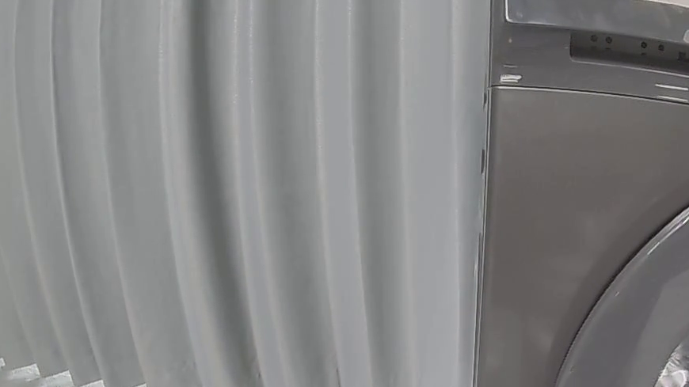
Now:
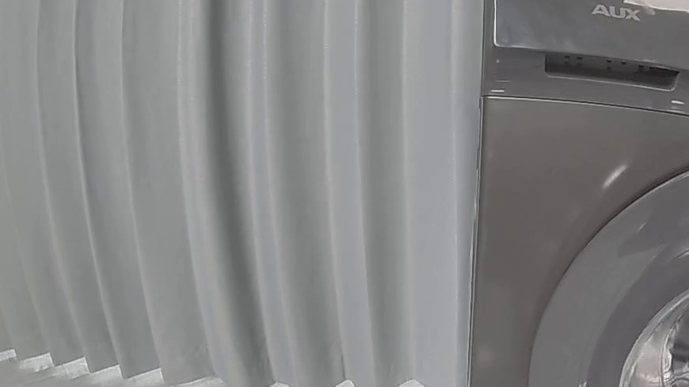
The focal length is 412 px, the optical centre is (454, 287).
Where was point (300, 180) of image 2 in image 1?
[289, 184]
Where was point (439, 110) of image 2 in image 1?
[439, 107]
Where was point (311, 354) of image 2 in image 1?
[304, 369]
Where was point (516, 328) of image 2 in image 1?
[531, 370]
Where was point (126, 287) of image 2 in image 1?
[110, 298]
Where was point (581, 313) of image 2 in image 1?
[611, 356]
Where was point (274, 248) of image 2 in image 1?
[262, 258]
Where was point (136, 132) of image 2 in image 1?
[116, 134]
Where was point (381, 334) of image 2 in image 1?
[378, 349]
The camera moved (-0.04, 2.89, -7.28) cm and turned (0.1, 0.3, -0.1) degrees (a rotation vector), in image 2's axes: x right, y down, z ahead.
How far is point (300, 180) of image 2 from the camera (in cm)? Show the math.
In image 1: (289, 184)
Lens distortion: too large to triangulate
Estimated depth ~ 88.6 cm
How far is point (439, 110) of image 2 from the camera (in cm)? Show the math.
In image 1: (439, 107)
Lens distortion: too large to triangulate
Estimated depth ~ 81.9 cm
